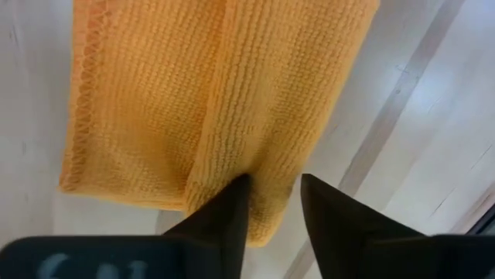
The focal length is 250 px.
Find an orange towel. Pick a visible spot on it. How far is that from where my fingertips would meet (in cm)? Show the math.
Where the fingertips would meet: pixel (272, 186), depth ≈ 11.0 cm
Orange towel: pixel (216, 101), depth ≈ 8.7 cm
Forward = object depth - fingertip depth = 8.7 - 11.0 = -2.3 cm
Right of the fingertips ≈ -2.1 cm
Down from the fingertips ≈ -3.3 cm
Total distance = sqrt(forward^2 + right^2 + down^2) = sqrt((-2.3)^2 + (-2.1)^2 + (-3.3)^2) = 4.5 cm
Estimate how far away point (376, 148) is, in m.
0.132
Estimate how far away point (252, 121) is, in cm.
9.0
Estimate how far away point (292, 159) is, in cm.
9.8
